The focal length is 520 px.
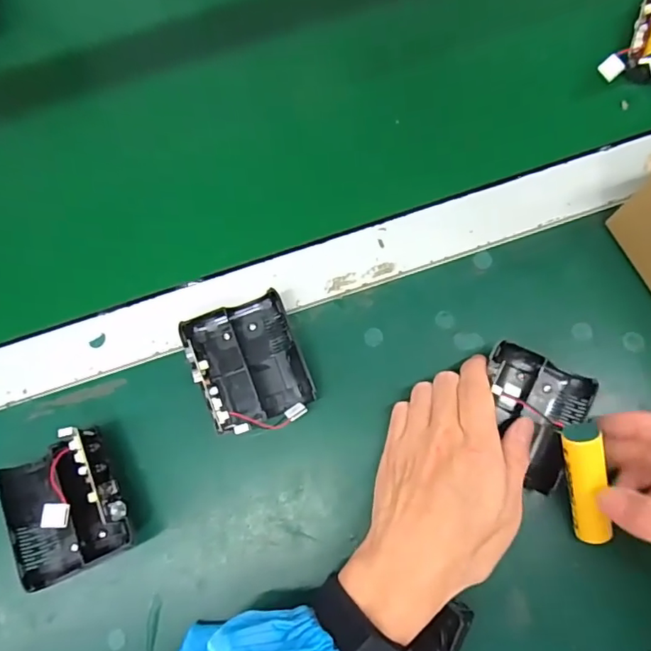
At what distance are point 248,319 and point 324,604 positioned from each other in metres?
0.182

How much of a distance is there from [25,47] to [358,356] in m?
0.422

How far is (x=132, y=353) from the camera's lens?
369 mm

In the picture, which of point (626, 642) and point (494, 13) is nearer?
point (626, 642)

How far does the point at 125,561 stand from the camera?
337 mm

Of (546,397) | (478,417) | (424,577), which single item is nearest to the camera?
(424,577)

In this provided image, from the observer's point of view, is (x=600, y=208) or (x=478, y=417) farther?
(x=600, y=208)

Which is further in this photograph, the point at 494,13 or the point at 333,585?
the point at 494,13

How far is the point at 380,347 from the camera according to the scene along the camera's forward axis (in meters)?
0.359

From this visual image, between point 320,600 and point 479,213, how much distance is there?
274 mm

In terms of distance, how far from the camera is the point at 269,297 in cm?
34.6

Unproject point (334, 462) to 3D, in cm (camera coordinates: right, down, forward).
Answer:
(0.6, 9.2, 34.5)

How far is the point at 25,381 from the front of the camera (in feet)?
1.223

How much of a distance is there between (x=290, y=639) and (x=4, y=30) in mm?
539

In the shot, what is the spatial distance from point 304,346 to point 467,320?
11.6 centimetres

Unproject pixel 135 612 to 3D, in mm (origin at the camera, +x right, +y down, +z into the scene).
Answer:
(-120, 182, 329)

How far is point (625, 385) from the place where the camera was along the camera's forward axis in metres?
0.345

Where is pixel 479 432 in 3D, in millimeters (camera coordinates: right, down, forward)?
(88, 61, 291)

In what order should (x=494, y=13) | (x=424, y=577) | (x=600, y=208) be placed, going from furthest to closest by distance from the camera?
1. (x=494, y=13)
2. (x=600, y=208)
3. (x=424, y=577)

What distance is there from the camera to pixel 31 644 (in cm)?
32.9

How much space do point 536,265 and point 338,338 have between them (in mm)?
149

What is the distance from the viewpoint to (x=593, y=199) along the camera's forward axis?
368 mm

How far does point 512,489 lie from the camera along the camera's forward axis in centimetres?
28.2
